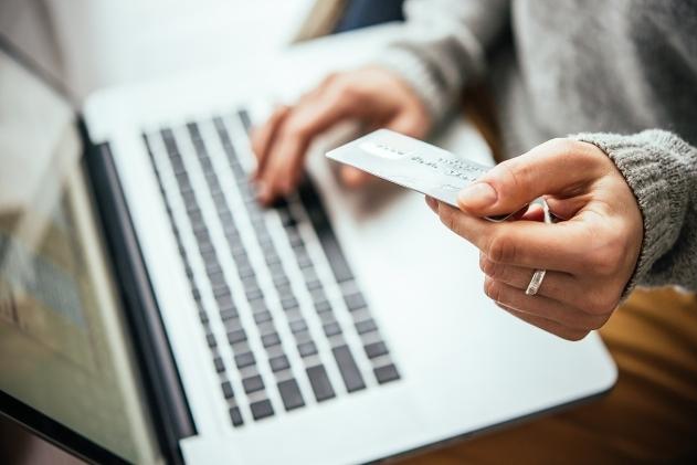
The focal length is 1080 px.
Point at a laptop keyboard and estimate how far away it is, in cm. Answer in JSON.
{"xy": [263, 278], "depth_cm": 71.6}
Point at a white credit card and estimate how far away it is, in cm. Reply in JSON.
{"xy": [409, 165], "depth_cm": 51.1}
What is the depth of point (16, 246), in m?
0.666
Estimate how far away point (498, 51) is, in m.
0.894
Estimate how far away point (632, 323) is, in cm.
73.6
